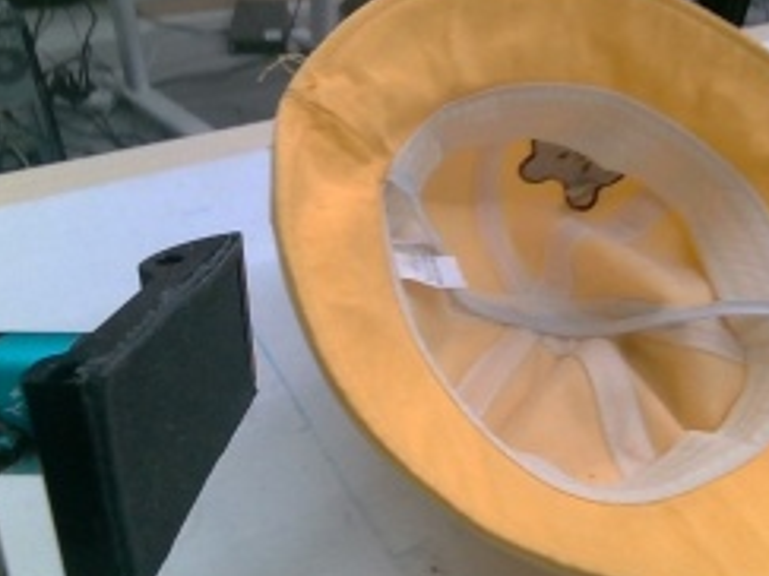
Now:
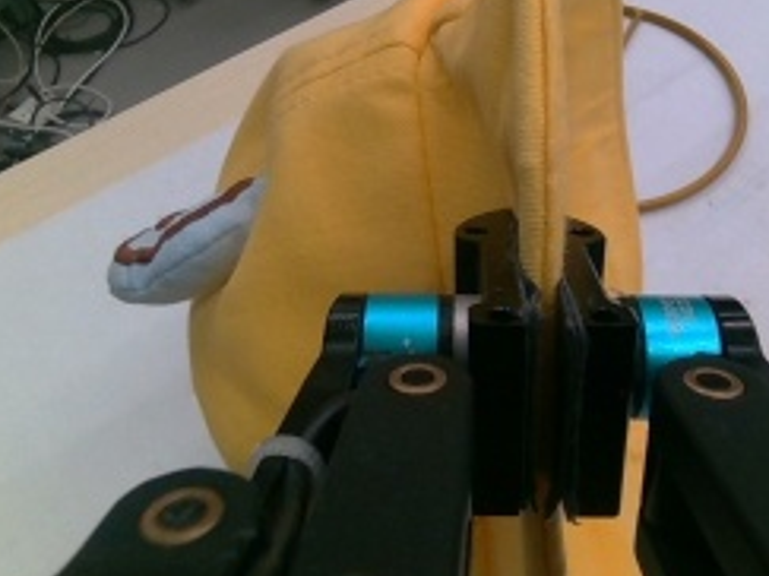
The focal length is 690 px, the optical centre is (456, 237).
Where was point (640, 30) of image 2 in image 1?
hidden
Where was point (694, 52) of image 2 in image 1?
hidden
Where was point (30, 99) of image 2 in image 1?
hidden
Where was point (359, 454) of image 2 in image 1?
on the gripper
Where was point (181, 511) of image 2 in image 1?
on the gripper
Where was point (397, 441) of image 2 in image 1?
on the gripper
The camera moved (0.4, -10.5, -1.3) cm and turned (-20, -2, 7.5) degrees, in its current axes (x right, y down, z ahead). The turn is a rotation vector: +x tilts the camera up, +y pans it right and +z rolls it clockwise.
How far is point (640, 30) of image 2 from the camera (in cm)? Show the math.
In image 1: hidden, so can't triangulate
Depth ≈ 40.7 cm
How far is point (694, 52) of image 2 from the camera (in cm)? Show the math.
In image 1: hidden, so can't triangulate
Depth ≈ 39.4 cm
